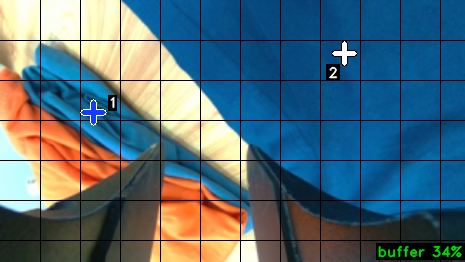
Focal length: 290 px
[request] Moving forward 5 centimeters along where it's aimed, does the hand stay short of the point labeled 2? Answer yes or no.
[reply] no
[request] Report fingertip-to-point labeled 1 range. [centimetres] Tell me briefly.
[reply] The fingertips are 12.0 centimeters from the point labeled 1.
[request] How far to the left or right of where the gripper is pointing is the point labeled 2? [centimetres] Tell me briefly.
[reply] Roughly 6.6 centimeters to the right for the point labeled 2.
